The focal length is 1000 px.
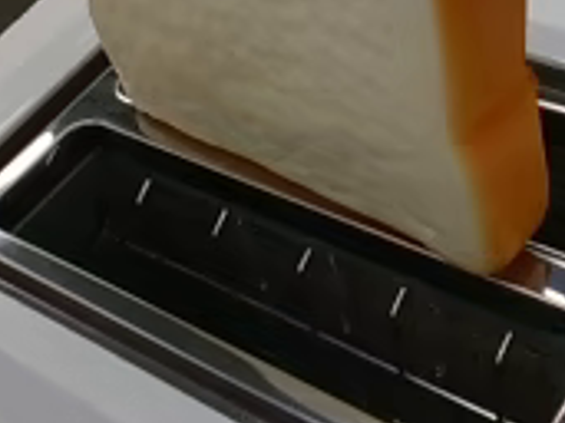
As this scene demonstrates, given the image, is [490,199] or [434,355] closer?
[490,199]

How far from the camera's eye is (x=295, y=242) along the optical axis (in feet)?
0.757

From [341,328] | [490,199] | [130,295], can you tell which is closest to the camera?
[490,199]

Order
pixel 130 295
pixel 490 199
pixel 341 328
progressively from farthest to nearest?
pixel 341 328
pixel 130 295
pixel 490 199

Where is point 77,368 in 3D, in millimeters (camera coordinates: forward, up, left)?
(200, -32, 41)

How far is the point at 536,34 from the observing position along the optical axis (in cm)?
24.0

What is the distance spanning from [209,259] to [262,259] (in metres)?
0.019

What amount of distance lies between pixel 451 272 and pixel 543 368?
27 millimetres

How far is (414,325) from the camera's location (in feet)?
0.716

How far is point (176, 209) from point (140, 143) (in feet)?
0.061

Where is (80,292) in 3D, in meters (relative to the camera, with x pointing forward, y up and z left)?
(0.215, -0.017, 0.043)

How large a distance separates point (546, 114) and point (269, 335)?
0.285ft

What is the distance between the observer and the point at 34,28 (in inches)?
25.32

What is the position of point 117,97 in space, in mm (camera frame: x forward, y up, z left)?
(259, 29, 42)

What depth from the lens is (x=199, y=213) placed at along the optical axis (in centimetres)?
24.7

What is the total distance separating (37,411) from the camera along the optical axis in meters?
0.211

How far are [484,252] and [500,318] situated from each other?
1.6 cm

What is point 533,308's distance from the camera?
194 millimetres

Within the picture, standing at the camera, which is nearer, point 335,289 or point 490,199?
point 490,199

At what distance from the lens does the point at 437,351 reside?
0.218m

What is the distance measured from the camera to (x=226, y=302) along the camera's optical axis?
0.851 feet

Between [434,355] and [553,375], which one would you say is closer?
[553,375]
